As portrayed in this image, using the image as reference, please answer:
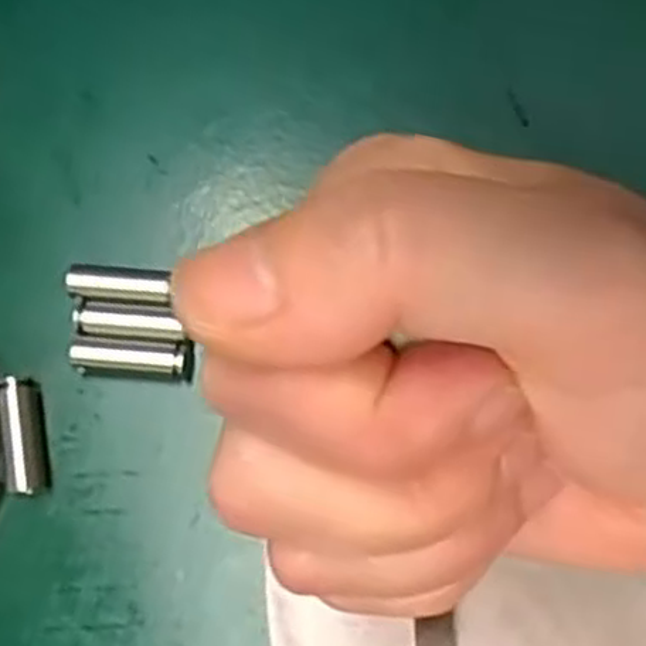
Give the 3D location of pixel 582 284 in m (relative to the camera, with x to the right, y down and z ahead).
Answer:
(0.029, -0.004, 0.110)

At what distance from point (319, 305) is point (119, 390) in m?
0.120

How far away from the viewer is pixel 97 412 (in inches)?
8.59

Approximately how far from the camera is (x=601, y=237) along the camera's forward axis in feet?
0.364

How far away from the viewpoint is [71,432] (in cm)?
21.7

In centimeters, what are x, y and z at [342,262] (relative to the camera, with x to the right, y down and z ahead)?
(0.2, -0.6, 10.8)

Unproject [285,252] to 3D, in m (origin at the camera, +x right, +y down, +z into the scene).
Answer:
(-0.004, -0.008, 0.111)

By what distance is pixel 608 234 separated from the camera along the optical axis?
0.365 ft

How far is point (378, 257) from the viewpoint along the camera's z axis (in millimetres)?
107

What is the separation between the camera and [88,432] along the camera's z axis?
217 millimetres

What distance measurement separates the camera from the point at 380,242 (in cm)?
10.7

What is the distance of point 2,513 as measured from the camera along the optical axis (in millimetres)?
215

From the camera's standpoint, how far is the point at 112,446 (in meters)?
0.217
